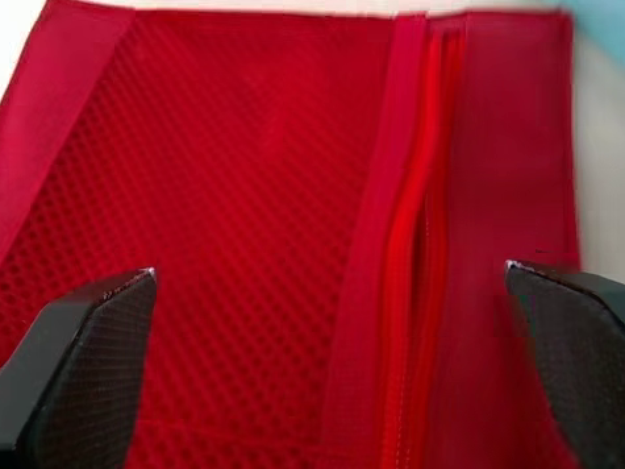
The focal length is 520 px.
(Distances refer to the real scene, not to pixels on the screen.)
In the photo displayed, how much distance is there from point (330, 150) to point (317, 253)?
1.30 inches

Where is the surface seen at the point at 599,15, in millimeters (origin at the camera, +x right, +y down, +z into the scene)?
(82, -63, 151)

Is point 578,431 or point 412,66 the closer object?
point 578,431

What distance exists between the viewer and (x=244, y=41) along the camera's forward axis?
168 mm

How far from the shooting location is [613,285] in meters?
0.080

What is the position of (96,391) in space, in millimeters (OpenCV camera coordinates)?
(-30, 22, 69)

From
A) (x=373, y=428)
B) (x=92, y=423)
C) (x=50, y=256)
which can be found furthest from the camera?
(x=50, y=256)

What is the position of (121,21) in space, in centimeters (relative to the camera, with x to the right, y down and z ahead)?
(-6.8, -7.6, 18.1)

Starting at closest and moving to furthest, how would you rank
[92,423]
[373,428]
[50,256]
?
[92,423]
[373,428]
[50,256]

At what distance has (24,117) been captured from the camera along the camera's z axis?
0.165 m

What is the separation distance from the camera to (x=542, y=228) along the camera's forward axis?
0.415ft

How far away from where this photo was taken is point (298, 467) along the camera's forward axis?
0.320 ft

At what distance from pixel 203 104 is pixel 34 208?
5.8 centimetres

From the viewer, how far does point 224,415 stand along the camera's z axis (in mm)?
105

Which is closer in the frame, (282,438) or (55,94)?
(282,438)

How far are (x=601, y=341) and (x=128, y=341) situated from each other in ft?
0.232

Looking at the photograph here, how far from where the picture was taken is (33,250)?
0.136m

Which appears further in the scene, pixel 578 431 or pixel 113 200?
pixel 113 200

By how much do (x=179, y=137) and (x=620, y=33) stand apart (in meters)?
0.128

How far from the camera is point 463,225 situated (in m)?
0.127

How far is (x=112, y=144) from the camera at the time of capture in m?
0.152

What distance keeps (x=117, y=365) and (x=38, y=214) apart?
84 millimetres
